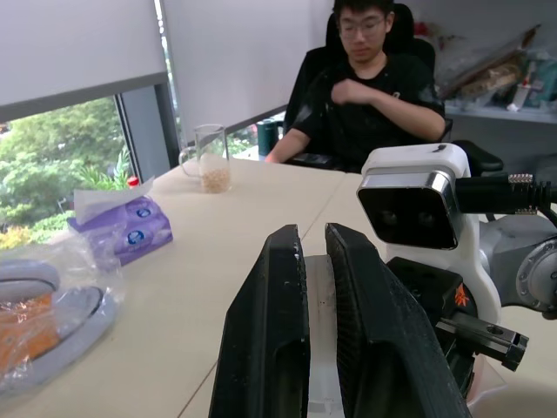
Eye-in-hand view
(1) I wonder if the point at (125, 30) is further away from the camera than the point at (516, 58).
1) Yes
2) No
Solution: 2
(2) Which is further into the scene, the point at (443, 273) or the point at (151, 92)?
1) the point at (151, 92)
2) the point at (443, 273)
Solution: 1
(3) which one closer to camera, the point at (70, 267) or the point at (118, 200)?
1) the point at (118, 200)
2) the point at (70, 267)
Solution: 2
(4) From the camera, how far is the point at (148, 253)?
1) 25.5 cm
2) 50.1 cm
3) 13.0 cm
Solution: 2
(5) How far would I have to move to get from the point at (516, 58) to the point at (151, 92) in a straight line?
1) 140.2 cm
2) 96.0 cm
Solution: 1
